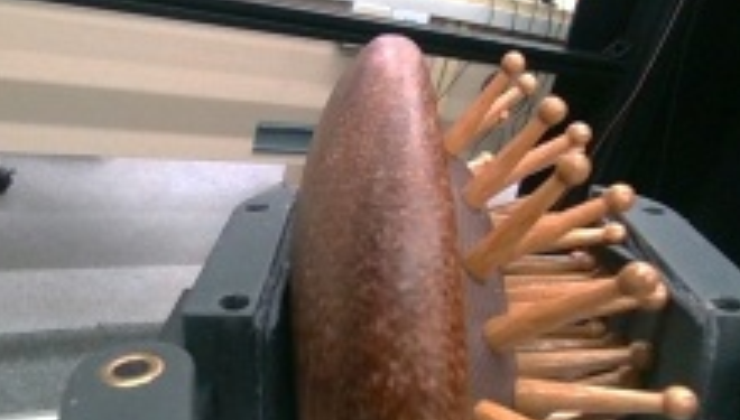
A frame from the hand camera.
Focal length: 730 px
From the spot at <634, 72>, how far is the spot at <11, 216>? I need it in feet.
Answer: 4.4ft.
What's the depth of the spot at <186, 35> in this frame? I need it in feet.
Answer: 4.1ft.
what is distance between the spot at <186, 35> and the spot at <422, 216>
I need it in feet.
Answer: 4.1ft.
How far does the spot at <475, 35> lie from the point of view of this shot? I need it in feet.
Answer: 3.8ft.
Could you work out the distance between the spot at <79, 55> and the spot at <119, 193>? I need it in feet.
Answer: 2.2ft.
